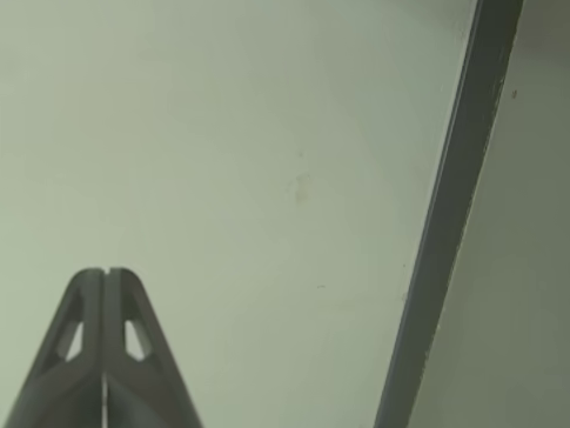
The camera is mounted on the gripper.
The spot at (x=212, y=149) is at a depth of 23.8in.
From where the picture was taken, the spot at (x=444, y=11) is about 25.4in away.
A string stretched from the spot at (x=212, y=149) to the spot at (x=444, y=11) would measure 10.4in.
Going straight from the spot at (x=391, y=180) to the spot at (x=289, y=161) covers 5.1in.
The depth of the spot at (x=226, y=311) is 27.4in.
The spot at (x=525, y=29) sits 26.6in from the camera.
